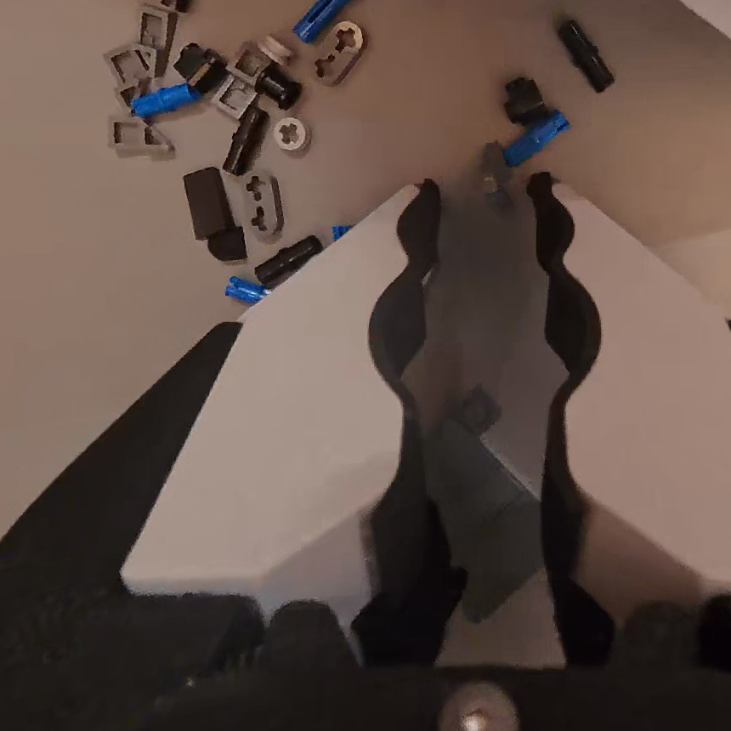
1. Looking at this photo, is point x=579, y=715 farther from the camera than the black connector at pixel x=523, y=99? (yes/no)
no
